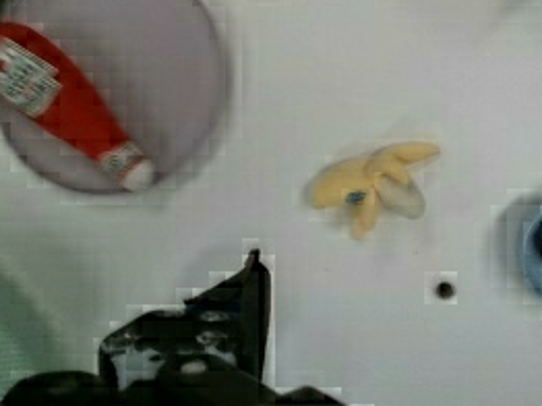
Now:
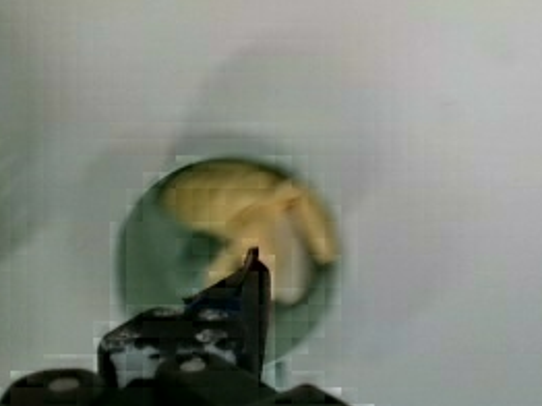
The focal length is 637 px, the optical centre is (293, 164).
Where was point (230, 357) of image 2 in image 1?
on the gripper
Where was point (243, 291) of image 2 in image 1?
on the gripper
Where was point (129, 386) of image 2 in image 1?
on the gripper
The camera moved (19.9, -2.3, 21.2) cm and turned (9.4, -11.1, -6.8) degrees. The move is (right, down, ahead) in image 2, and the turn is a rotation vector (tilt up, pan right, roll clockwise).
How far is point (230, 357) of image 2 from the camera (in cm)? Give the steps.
Same point in image 1: it moves with the camera, so can't triangulate
Depth by eye: about 10.9 cm
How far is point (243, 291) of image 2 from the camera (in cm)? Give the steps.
Same point in image 1: it moves with the camera, so can't triangulate
Depth by eye: about 13.4 cm
